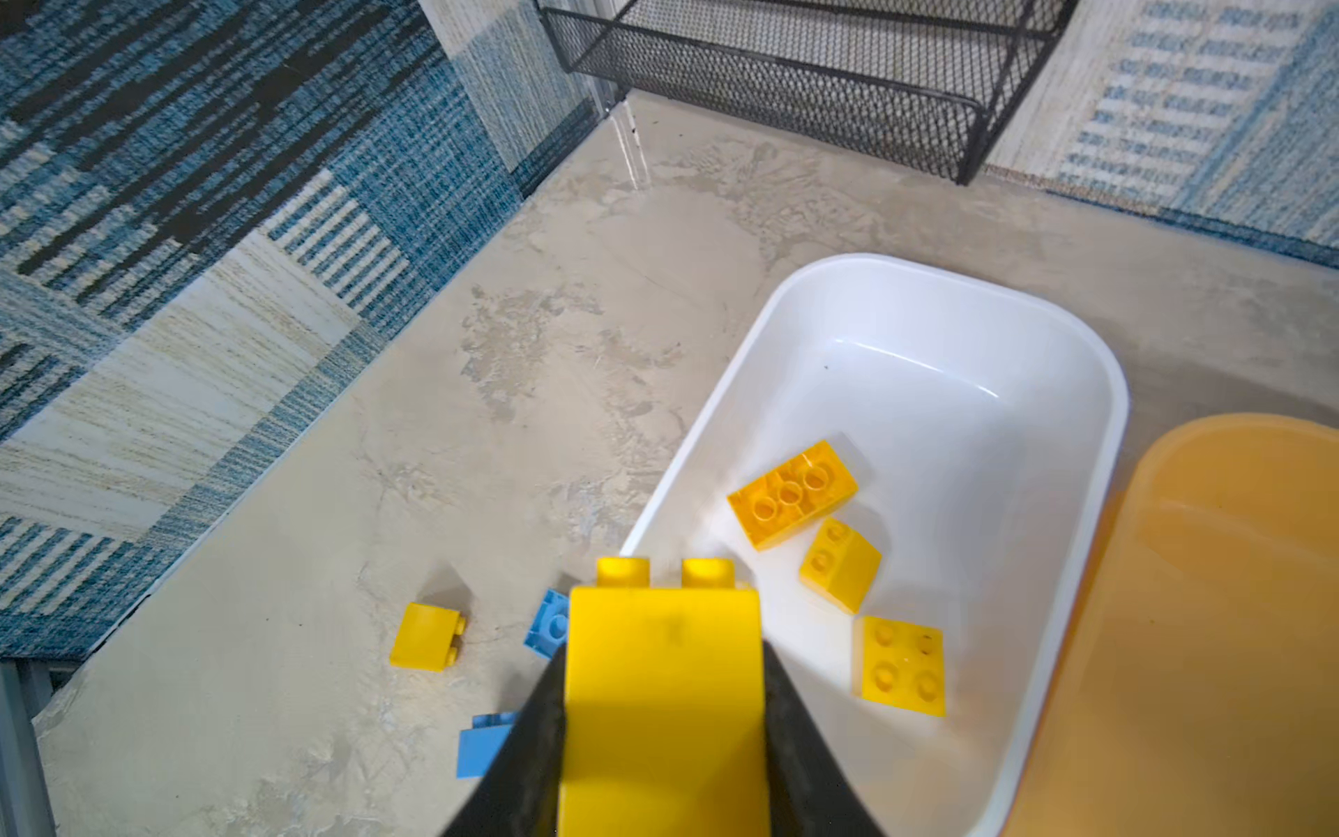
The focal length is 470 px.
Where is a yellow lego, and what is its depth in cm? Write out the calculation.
Position in the image: (806, 486)
Endpoints: (742, 526), (844, 466)
Span in pixels = sqrt((844 - 742)^2 + (526 - 466)^2) = 118 px
Real span ≈ 6.4 cm
Distance from the camera = focal length * real span / span in pixels = 470 * 6.4 / 118 = 25.5 cm
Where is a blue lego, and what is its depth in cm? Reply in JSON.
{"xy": [546, 629], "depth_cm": 27.1}
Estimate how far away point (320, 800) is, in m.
0.270
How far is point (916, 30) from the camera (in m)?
0.317
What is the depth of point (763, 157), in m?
0.417
